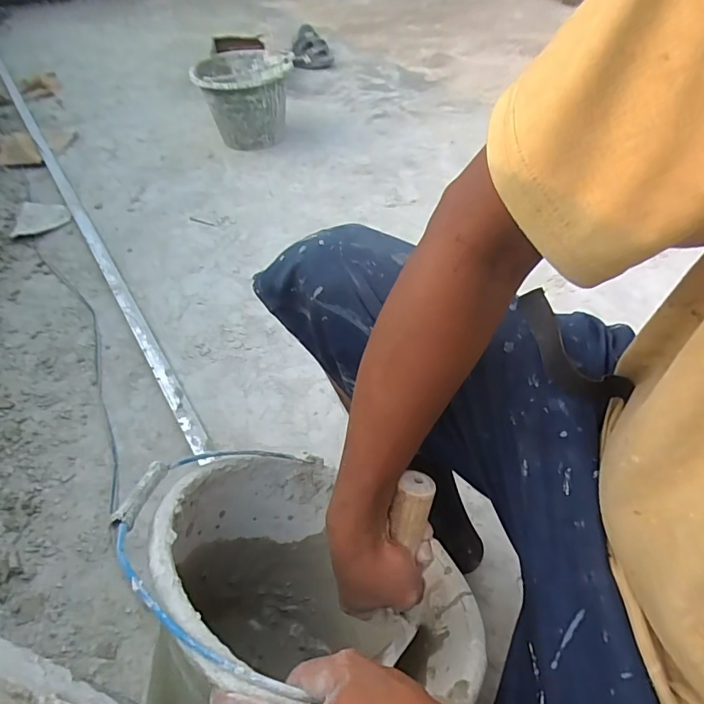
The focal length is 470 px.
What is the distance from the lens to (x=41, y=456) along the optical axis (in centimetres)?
75.3

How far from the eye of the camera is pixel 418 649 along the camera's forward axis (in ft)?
1.457

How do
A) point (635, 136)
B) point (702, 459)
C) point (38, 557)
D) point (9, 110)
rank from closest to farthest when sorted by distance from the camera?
point (635, 136)
point (702, 459)
point (38, 557)
point (9, 110)

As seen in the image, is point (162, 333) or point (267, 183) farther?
point (267, 183)

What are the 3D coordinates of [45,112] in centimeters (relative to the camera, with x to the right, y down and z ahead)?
(-111.8, -87.3, 169.9)

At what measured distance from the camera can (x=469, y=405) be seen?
391 millimetres

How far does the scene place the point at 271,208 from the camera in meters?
1.202

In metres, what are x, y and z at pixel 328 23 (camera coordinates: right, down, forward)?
(-0.109, -1.549, 2.191)

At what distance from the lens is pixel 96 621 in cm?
58.9

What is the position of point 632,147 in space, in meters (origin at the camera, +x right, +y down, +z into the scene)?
(0.113, -0.083, 0.188)

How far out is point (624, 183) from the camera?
0.193 m

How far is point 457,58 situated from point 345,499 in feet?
6.532

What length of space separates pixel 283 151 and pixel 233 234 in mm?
406

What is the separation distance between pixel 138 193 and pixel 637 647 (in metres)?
1.419

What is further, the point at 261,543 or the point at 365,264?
the point at 261,543

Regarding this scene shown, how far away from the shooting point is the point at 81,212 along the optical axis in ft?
3.950

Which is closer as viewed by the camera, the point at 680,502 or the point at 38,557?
the point at 680,502

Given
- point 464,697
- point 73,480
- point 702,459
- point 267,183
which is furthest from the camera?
point 267,183

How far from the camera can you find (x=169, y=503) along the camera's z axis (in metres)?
0.389

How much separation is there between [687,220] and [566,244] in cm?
4.6

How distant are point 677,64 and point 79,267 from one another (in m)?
1.179

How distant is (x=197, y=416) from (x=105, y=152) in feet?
3.680

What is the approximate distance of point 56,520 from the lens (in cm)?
68.2
